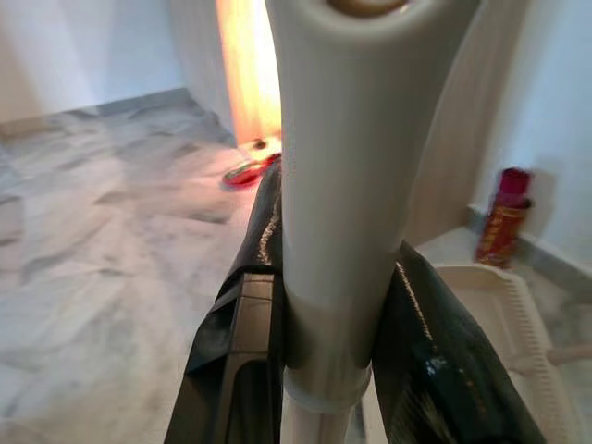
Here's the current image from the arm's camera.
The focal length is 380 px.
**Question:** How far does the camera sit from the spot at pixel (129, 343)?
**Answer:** About 977mm

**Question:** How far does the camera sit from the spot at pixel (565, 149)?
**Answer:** About 947mm

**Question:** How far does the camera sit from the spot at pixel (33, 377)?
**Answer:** About 918mm

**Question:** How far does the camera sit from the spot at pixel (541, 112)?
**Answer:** About 971mm

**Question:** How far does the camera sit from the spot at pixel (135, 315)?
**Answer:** About 1046mm

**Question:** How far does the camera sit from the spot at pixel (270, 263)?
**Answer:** About 71mm

